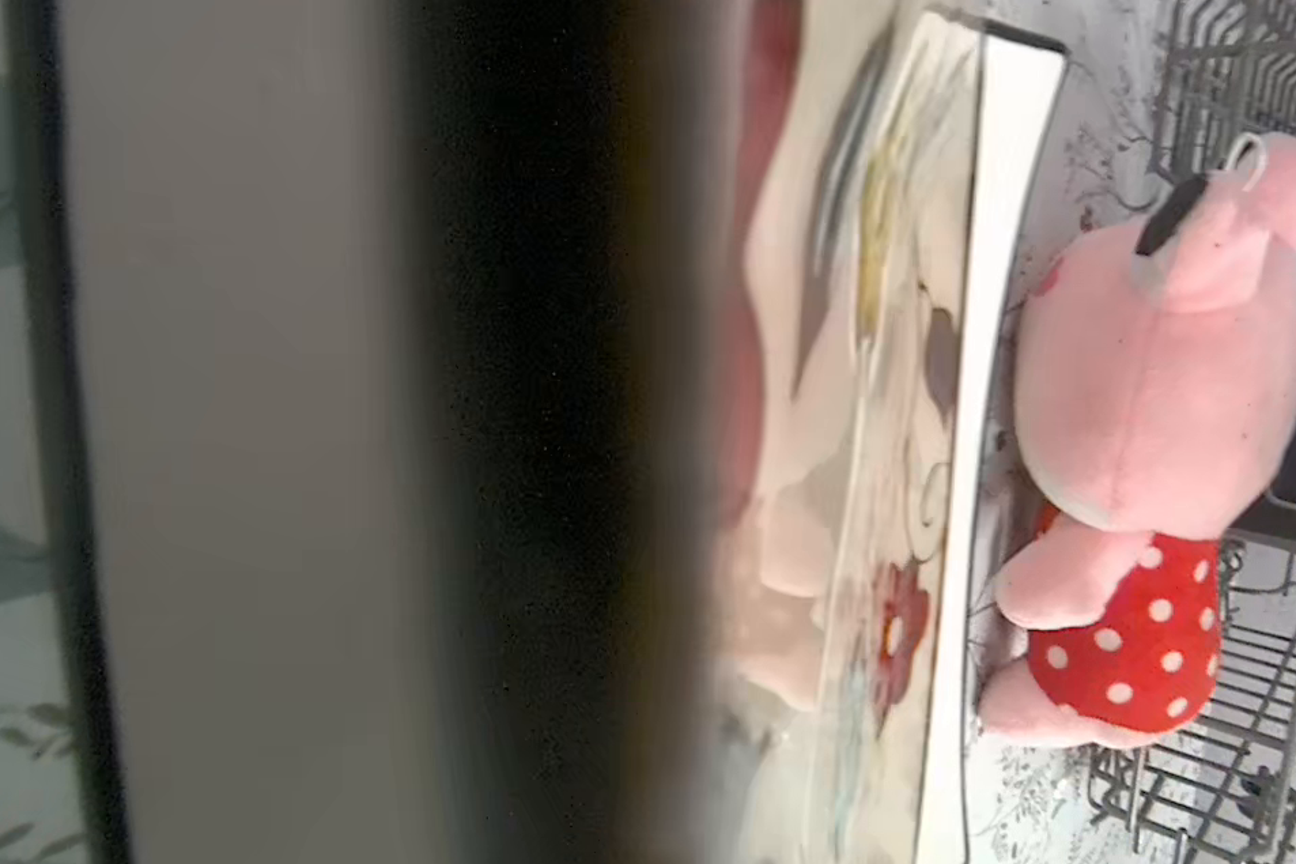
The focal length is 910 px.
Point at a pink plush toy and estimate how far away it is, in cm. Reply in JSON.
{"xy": [1156, 340], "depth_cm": 26.8}
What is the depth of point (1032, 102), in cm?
21.8
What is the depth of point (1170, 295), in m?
0.266
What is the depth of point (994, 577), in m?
0.338
